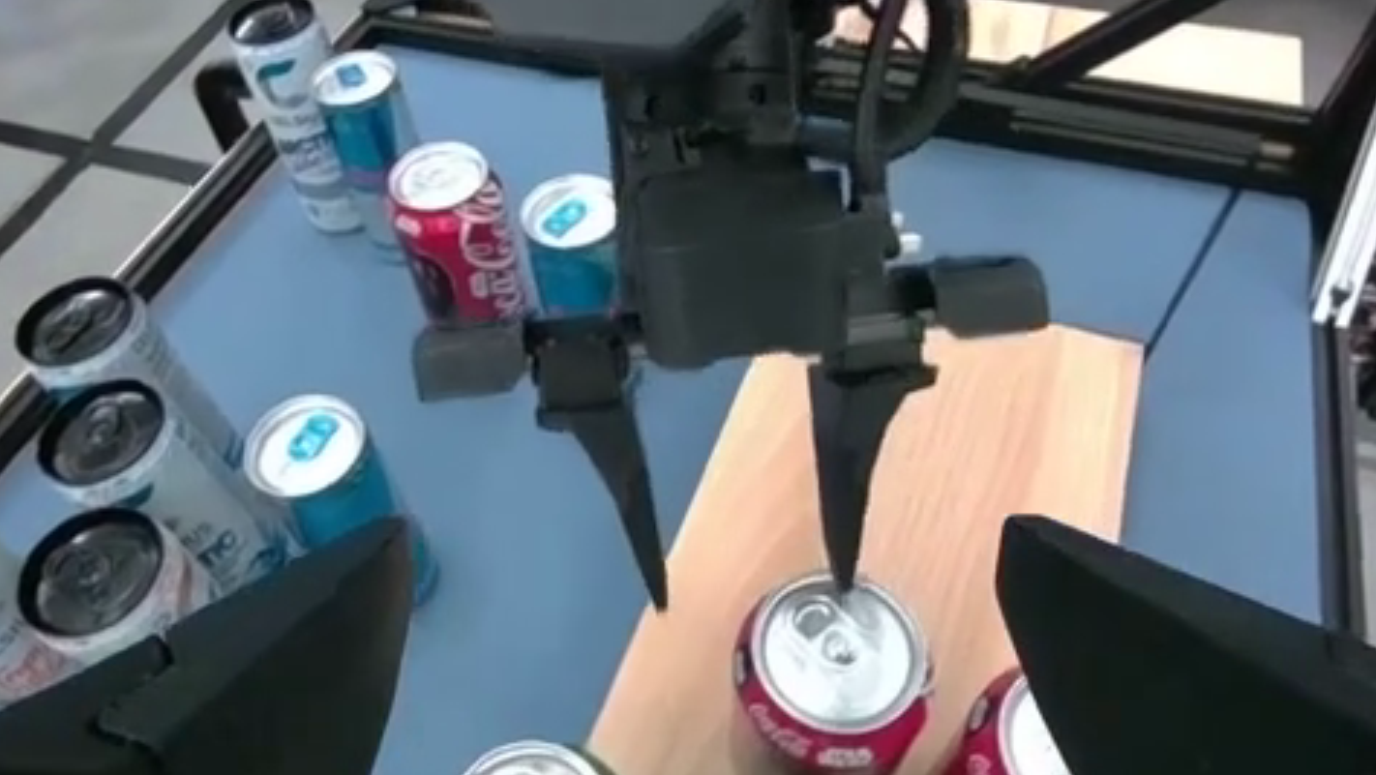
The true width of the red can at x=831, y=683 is 5.7 cm.
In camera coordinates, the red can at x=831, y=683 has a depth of 28.6 cm.
